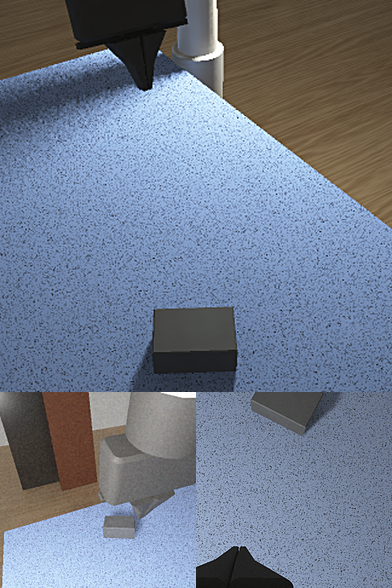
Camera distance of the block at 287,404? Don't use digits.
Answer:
Thirty-four centimetres
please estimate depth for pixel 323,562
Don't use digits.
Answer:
Thirty-six centimetres
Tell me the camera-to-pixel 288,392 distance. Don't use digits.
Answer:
Thirty-four centimetres
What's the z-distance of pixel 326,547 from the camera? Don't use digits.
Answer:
Thirty-six centimetres
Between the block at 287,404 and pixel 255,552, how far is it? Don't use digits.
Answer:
Nineteen centimetres
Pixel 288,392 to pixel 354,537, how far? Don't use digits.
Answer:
Twenty-one centimetres
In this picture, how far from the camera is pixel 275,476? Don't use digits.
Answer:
Thirty-six centimetres
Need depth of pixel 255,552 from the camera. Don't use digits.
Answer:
Thirty-five centimetres
